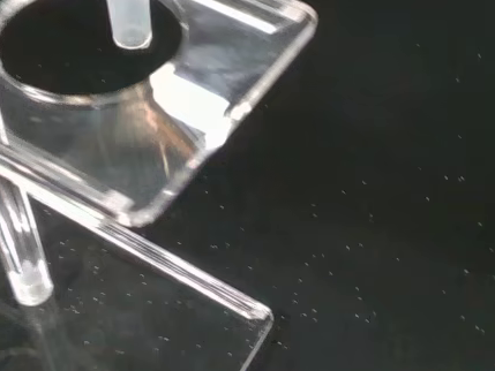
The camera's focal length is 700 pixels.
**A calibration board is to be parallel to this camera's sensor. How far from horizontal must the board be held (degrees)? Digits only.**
37

